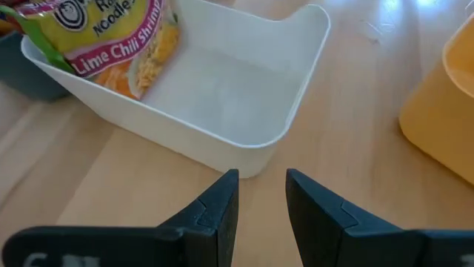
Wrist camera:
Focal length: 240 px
1. Moving the gripper left: does that take it away from the packet @ (x=112, y=40)? Return a boolean.
false
2. Along the horizontal axis, is the end effector right of the blue-grey tray @ (x=29, y=77)? Return a boolean.
true
3. Does a forward translation of 200 mm leave the gripper's fingertips short of the point level with the packet @ (x=112, y=40)? Return a boolean.
false
